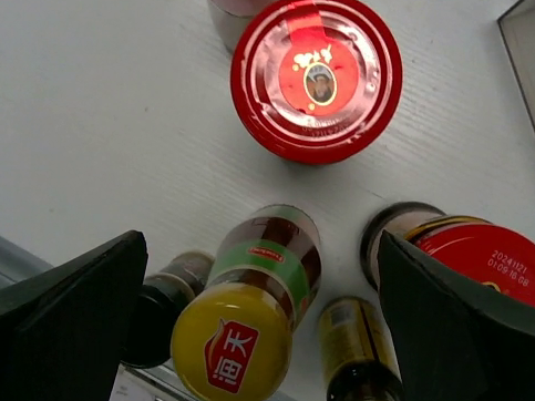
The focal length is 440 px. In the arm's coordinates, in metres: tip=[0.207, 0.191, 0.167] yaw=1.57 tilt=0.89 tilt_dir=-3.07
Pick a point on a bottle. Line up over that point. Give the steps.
Bottle: at (230, 345)
Spot straight below the gripper: (283, 222)
Offset right in the picture: about -0.004 m
Offset up in the picture: about -0.023 m
Picture right, in the arm's axes = (cos(yaw), sin(yaw)) = (cos(1.57), sin(1.57)) = (0.001, 1.000)
Picture up, in the arm's axes = (-sin(yaw), cos(yaw)) = (-1.000, 0.001)
Move = offset right * picture right + offset up * picture up = -0.004 * (0.001, 1.000) + (-0.023) * (-1.000, 0.001) = (0.023, -0.004) m
New position = tip + move = (0.207, 0.191) + (0.023, -0.004) = (0.230, 0.187) m
Length of the move = sqrt(0.023^2 + (-0.004)^2) = 0.023 m
Lined up to begin with (within 0.02 m)? 0.023 >= 0.02, so no
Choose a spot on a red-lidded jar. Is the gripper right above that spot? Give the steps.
Red-lidded jar: at (317, 62)
Spot straight below the gripper: (283, 222)
Offset right in the picture: about 0.019 m
Offset up in the picture: about 0.066 m
Picture right, in the arm's axes = (cos(yaw), sin(yaw)) = (cos(1.57), sin(1.57)) = (0.001, 1.000)
Picture up, in the arm's axes = (-sin(yaw), cos(yaw)) = (-1.000, 0.001)
Move = offset right * picture right + offset up * picture up = 0.019 * (0.001, 1.000) + 0.066 * (-1.000, 0.001) = (-0.066, 0.019) m
New position = tip + move = (0.207, 0.191) + (-0.066, 0.019) = (0.141, 0.210) m
Length of the move = sqrt((-0.066)^2 + 0.019^2) = 0.069 m
Lined up (within 0.02 m)? 0.069 >= 0.02, so no
